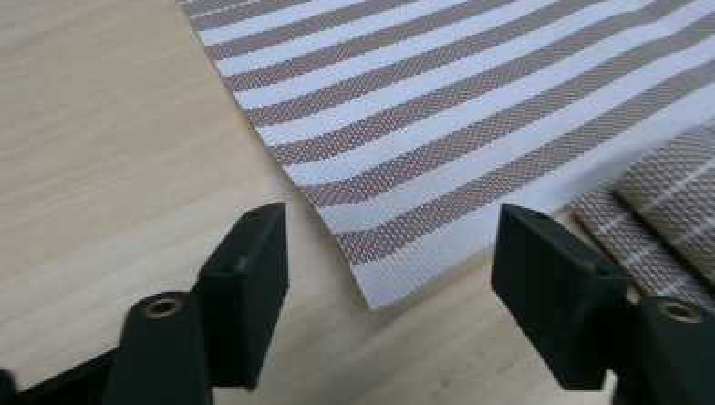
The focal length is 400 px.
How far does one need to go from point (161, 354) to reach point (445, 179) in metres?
0.118

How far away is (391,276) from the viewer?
0.130 meters

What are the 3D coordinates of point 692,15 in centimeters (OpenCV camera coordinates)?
(18.5, -10.3, 21.8)

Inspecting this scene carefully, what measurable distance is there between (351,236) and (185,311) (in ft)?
0.254

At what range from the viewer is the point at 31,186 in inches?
5.49

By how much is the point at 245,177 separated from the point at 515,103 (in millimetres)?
120

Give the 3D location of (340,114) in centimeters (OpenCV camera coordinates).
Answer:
(-0.7, -3.7, 16.5)

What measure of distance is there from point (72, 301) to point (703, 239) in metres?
0.189

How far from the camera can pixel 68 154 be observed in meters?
0.147

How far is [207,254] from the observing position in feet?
0.429

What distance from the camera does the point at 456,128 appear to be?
0.165 metres

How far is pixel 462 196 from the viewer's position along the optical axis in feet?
0.486

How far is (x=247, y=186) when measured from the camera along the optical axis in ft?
0.475

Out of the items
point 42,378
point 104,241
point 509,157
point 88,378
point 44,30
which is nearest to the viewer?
point 88,378

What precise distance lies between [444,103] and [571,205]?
2.62 inches

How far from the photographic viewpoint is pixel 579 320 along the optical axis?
0.231 feet

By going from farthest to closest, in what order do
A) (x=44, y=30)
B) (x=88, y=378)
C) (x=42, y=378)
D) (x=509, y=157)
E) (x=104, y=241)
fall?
(x=44, y=30) → (x=509, y=157) → (x=104, y=241) → (x=42, y=378) → (x=88, y=378)

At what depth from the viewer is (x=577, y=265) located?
0.071 metres

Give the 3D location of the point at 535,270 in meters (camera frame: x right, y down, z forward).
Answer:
(0.038, 0.014, 0.083)

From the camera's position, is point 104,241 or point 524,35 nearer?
point 104,241

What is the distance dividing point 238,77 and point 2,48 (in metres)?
0.104

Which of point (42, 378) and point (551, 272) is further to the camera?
point (42, 378)
